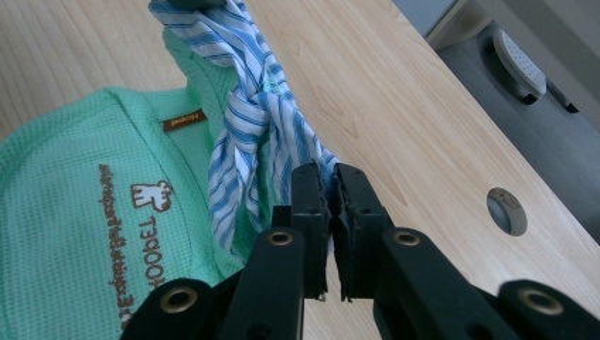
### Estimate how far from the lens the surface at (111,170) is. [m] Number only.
0.187

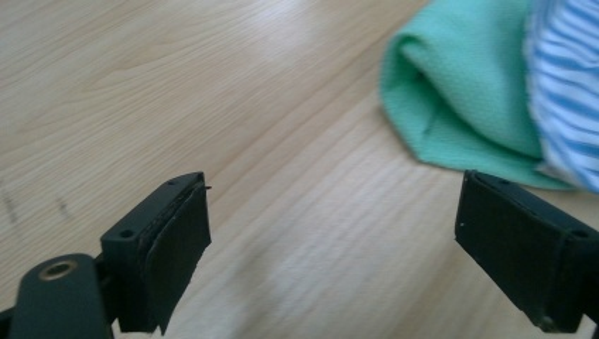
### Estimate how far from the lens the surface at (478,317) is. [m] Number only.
0.110

